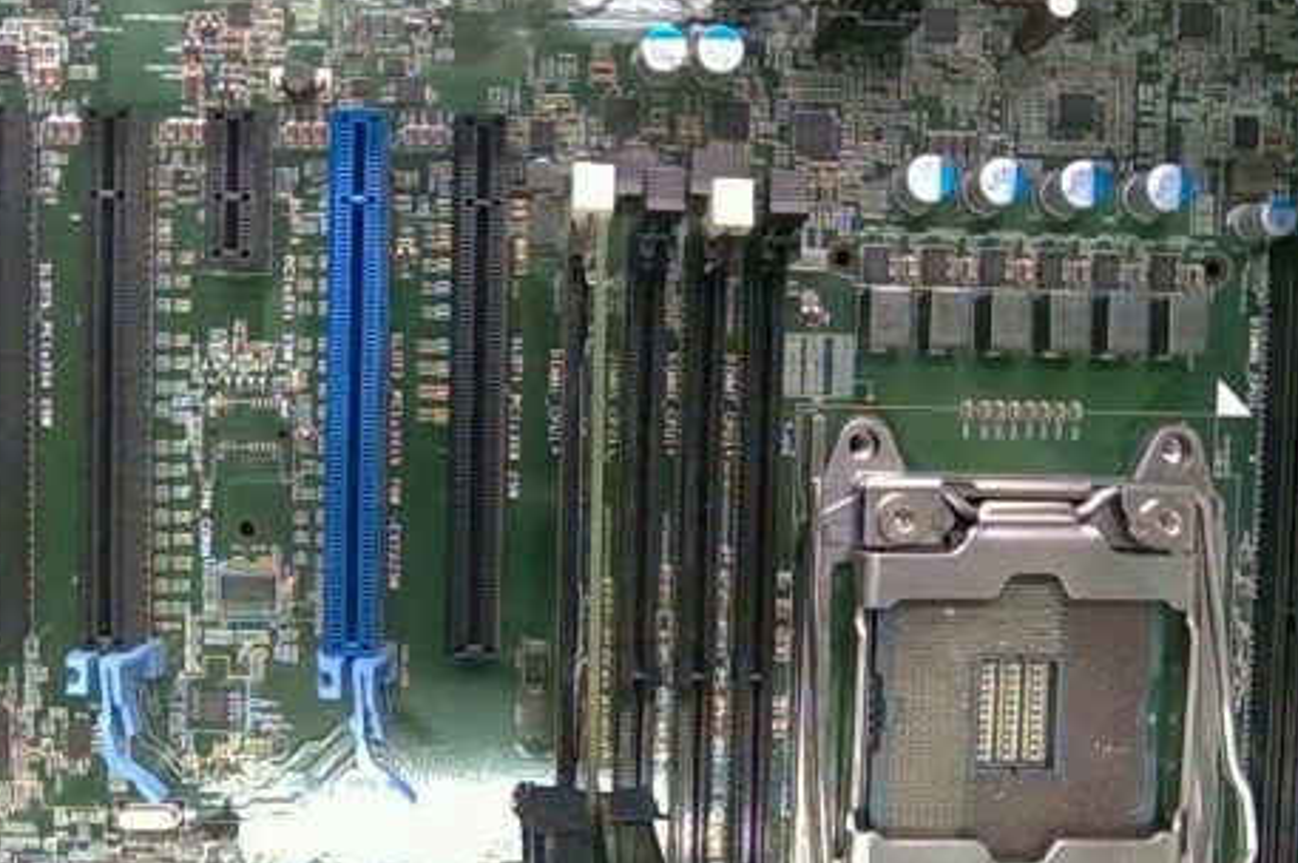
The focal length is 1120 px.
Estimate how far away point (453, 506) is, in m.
0.194
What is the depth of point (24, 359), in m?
0.191
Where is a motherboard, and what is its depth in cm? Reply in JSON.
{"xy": [364, 370], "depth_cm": 18.8}
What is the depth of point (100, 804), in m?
0.196
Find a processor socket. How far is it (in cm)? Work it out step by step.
Position in the image: (1021, 776)
Edge pixels: (796, 700), (1230, 712)
Size in pixels = sqrt((1230 - 796)^2 + (712 - 700)^2) = 434 px
Physical size ≈ 7.8 cm
Distance from the camera = focal length * physical size / size in pixels = 1120 * 7.8 / 434 = 20.1 cm
